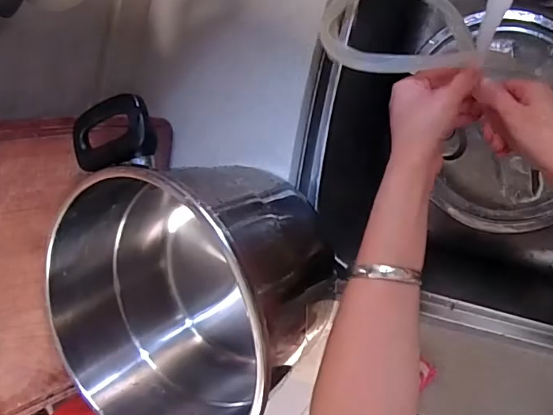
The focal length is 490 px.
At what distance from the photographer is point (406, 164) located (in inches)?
14.28

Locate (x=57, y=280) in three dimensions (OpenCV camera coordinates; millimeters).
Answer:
(-204, 52, 406)

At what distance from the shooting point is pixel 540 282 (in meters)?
0.621

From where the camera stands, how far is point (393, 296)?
12.85 inches

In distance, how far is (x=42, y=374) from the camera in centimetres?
42.1

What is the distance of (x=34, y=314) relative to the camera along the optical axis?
40.8 cm

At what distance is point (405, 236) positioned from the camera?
350 mm

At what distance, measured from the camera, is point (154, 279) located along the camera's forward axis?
0.515 meters

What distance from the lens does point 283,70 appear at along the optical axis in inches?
18.07

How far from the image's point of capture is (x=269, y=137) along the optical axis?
1.542 feet

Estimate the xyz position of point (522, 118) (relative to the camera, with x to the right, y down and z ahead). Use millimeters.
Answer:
(189, -78, 348)

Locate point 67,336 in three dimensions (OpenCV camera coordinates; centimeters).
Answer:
(-20.2, 10.2, 41.1)
